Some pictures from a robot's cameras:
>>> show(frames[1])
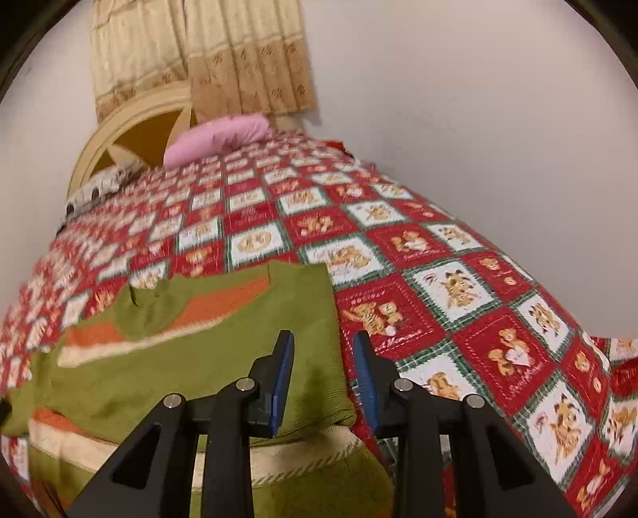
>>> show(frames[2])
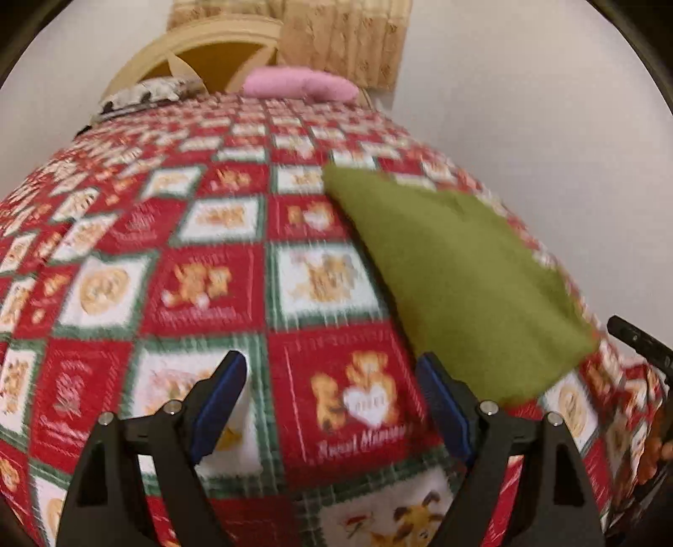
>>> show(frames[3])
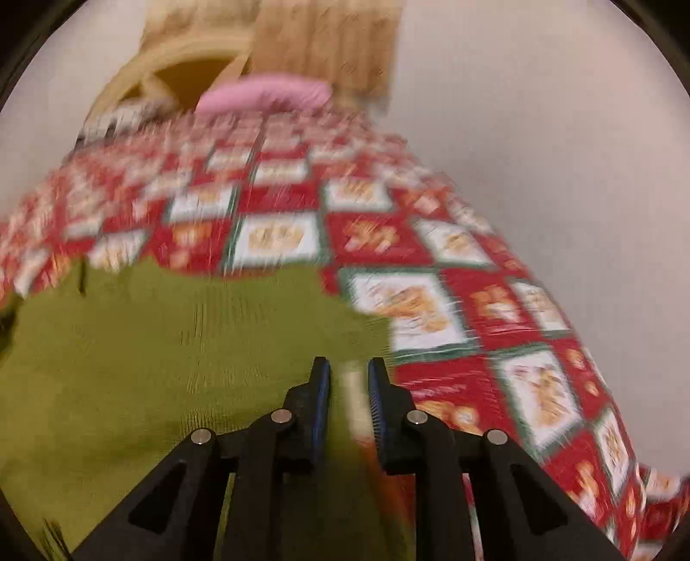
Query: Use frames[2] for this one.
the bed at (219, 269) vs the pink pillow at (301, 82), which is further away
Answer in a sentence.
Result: Of the pair the bed at (219, 269) and the pink pillow at (301, 82), the one farther out is the pink pillow.
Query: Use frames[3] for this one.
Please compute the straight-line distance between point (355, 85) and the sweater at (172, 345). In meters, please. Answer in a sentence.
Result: The segment joining point (355, 85) and the sweater at (172, 345) has a length of 1.468 meters.
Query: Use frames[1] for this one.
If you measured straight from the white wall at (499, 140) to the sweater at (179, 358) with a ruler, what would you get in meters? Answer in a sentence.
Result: The direct distance between the white wall at (499, 140) and the sweater at (179, 358) works out to 1.282 meters.
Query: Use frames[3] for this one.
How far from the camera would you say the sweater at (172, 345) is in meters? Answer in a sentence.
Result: Relative to the camera, the sweater at (172, 345) sits at a depth of 0.133 meters.
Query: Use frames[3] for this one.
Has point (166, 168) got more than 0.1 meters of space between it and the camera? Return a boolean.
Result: True
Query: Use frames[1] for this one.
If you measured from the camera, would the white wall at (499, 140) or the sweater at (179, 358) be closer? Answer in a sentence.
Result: Of the sweater at (179, 358) and the white wall at (499, 140), the one nearer the lens is the sweater.
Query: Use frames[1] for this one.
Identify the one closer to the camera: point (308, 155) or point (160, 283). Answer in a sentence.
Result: Out of point (308, 155) and point (160, 283), closest to the camera is point (160, 283).
